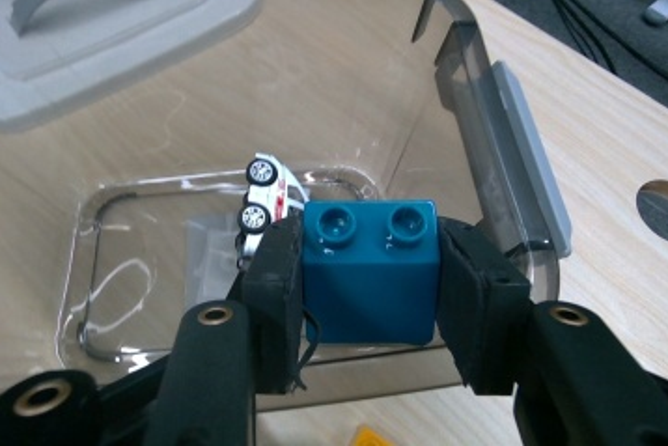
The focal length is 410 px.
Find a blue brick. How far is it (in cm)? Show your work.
Location: (370, 239)
Opposite edges: (371, 202), (371, 342)
Apparent size = 342 - 202 = 140 px
True size ≈ 3.3 cm
Depth = focal length * true size / apparent size = 410 * 3.3 / 140 = 9.7 cm
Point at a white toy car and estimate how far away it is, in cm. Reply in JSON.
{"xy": [275, 198], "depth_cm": 21.8}
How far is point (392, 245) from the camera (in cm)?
9.2
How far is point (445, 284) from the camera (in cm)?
8.8
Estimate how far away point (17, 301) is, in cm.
23.6
